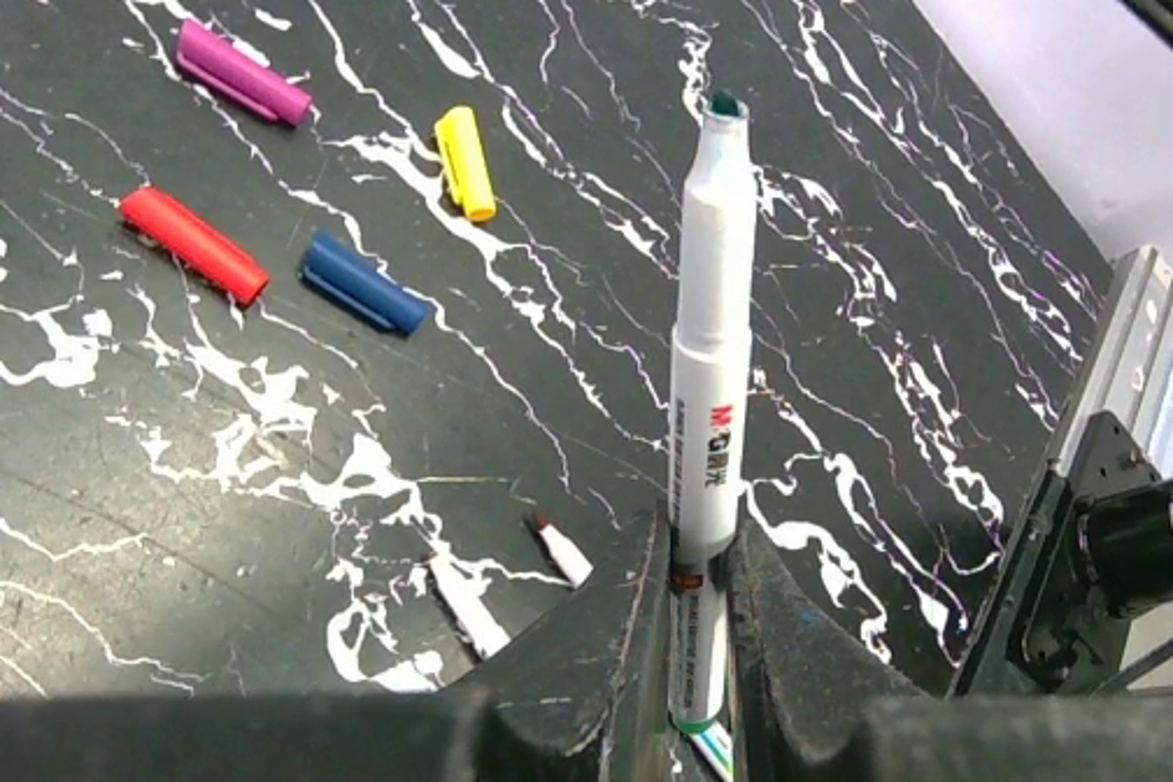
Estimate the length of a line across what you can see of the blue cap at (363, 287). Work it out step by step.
True size ≈ 3.9 cm
Opposite edges: (308, 253), (418, 322)
Size in the image = √((418 − 308)² + (322 − 253)²) = 130 px
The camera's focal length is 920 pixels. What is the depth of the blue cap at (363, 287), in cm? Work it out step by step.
Distance from the camera = focal length × true size ÷ size in the image = 920 × 3.9 ÷ 130 = 27.6 cm
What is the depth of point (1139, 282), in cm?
64.7
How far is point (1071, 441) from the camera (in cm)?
52.8
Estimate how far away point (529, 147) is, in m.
0.36
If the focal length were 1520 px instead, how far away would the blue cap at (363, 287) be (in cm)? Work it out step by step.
Distance from the camera = focal length × true size ÷ size in the image = 1520 × 3.9 ÷ 130 = 45.6 cm
